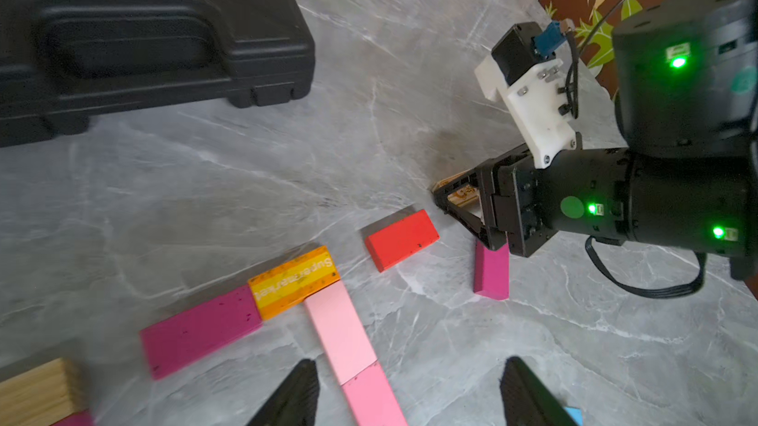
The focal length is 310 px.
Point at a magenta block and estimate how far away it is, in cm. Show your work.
Pixel: (187, 337)
Edges: (190, 308), (210, 352)
Apparent size = sqrt((210 - 190)^2 + (352 - 308)^2) = 48 px
Actual size: about 2.8 cm
Distance = focal length * actual size / apparent size = 310 * 2.8 / 48 = 18.1 cm
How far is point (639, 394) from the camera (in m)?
0.308
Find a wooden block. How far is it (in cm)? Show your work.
Pixel: (409, 235)
Edges: (371, 256), (432, 222)
Apparent size = sqrt((432 - 371)^2 + (256 - 222)^2) = 70 px
Actual size: about 6.2 cm
Distance = focal length * actual size / apparent size = 310 * 6.2 / 70 = 27.5 cm
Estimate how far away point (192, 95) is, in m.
0.229
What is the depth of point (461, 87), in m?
0.387
